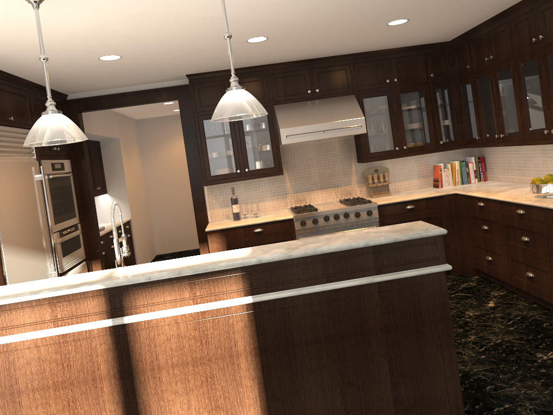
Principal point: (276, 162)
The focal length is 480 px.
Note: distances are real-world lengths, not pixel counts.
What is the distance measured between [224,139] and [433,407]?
11.6 feet

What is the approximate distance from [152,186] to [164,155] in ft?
2.06

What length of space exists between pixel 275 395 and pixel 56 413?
1.06 meters

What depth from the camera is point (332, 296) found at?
238 centimetres

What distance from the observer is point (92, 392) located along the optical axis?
7.56 ft

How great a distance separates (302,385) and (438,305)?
797mm

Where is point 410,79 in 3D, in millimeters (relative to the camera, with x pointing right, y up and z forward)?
(1538, 951, 5487)

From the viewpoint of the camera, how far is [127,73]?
15.7 ft

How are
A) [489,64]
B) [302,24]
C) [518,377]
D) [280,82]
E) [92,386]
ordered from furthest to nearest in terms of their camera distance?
[280,82] → [489,64] → [302,24] → [518,377] → [92,386]

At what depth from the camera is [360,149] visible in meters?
5.52

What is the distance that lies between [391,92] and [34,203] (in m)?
3.87

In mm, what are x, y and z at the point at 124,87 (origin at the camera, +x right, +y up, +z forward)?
(-1756, 867, 5506)

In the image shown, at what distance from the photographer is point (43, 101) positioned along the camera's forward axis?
4.79 meters

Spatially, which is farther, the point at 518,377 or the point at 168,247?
the point at 168,247

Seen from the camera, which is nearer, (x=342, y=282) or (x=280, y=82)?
(x=342, y=282)

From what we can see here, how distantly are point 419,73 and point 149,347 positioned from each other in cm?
435

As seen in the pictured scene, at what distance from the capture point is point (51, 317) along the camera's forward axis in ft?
7.51

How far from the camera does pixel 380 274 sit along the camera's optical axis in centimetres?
240

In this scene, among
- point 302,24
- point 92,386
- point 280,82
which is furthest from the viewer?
point 280,82

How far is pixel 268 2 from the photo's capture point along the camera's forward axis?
3.18 metres

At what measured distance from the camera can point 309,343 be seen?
7.82 ft

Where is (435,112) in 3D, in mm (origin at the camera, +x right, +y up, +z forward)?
(1839, 575, 5513)
